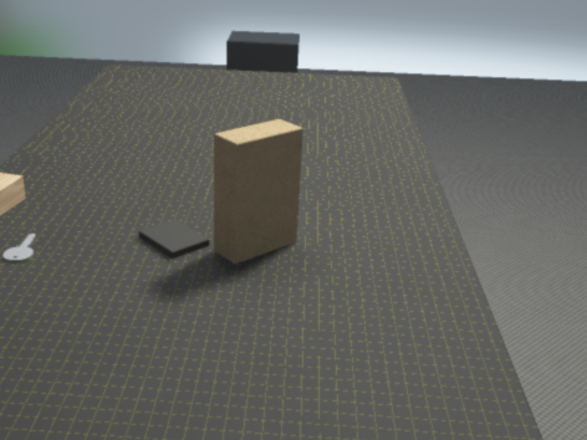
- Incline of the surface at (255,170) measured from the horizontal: 90°
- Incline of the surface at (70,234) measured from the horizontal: 0°
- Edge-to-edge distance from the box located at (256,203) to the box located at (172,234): 0.4 in
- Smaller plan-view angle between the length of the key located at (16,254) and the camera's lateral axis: 88°
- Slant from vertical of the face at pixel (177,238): 90°
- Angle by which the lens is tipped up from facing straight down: 65°
